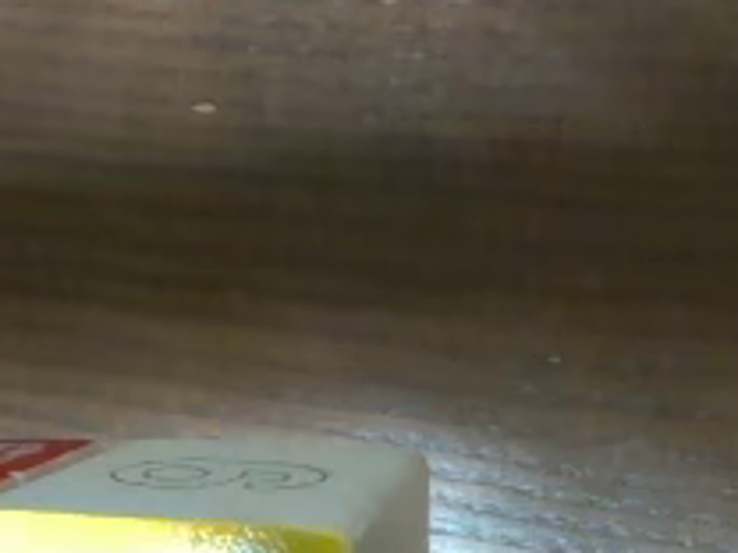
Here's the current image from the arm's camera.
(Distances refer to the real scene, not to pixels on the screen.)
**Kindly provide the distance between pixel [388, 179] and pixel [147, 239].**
Roughly 3.6 centimetres.

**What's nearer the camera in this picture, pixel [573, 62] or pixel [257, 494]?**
Pixel [257, 494].

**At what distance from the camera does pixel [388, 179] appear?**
Roughly 15.8 centimetres.

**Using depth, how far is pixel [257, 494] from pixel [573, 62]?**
Roughly 8.6 centimetres.

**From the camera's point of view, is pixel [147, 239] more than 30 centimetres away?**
No.

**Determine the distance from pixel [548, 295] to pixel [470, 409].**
Roughly 1.9 centimetres.

